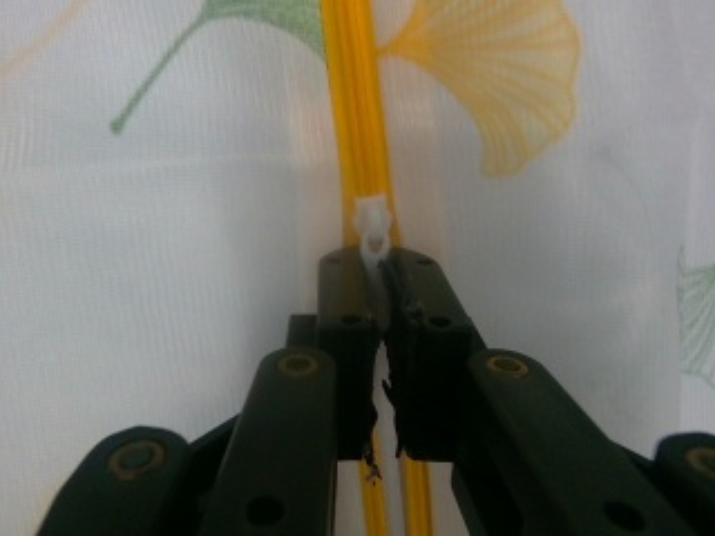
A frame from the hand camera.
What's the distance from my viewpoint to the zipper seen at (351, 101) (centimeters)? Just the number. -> 9.4
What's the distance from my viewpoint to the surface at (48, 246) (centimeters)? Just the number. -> 10.2
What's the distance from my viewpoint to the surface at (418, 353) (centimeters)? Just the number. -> 7.5
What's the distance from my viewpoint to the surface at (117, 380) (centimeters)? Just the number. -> 10.8
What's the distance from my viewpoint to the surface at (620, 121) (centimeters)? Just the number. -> 12.2
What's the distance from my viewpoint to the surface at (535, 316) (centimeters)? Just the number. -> 12.6
